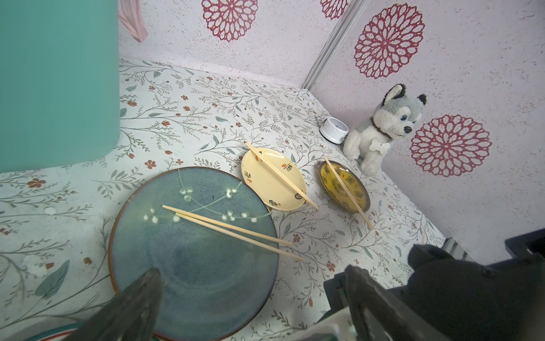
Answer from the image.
Say the depth of the blue plate at 176,280. Measure in centimetres. Just the number.
21.5

Say the depth of point 464,172. Measure in centimetres. Just the number.
54.8

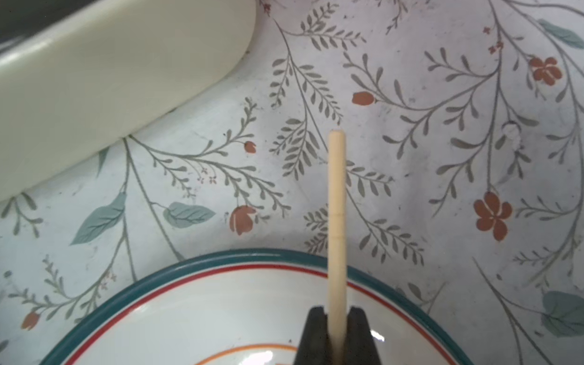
Say the depth of the floral table at 476,125. Measure in centimetres. Just the number.
14.3

Say the depth of point 228,274. Measure in centimetres. Just the number.
13.2

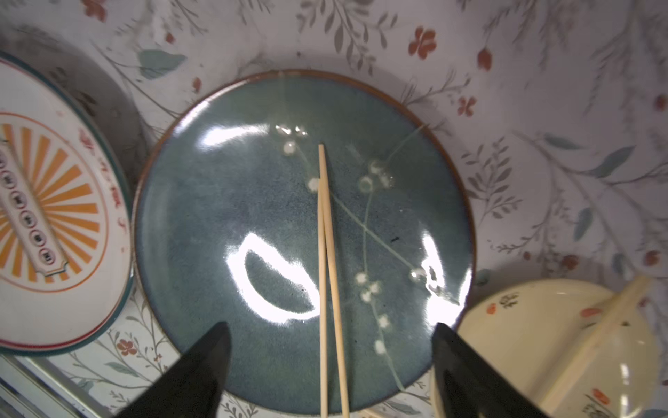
Say the depth of the blue plate at 216,216. Measure in centimetres. Just the number.
15.7

Say the depth of point 284,232. Measure in centimetres. Just the number.
16.2

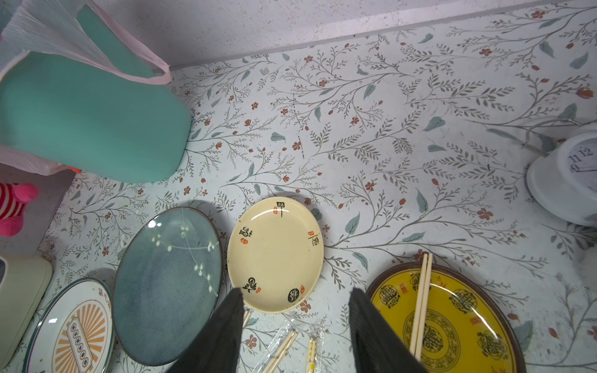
Say the depth of the yellow plate at 468,323. Measure in centimetres. Just the number.
22.8

Say the depth of point 349,103. Measure in centimetres. Just the number.
38.0

